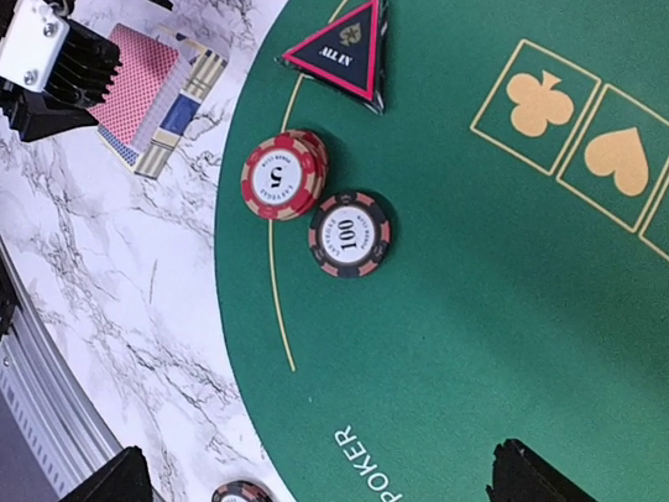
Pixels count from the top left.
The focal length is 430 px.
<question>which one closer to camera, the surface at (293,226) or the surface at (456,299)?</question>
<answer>The surface at (456,299).</answer>
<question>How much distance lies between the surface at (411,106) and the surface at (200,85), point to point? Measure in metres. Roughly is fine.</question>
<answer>0.13 metres.</answer>
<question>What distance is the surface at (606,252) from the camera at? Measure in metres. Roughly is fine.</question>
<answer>0.16 metres.</answer>
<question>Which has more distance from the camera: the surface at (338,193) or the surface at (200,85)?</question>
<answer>The surface at (200,85).</answer>
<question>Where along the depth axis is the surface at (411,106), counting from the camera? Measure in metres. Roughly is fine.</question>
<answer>0.20 metres.</answer>
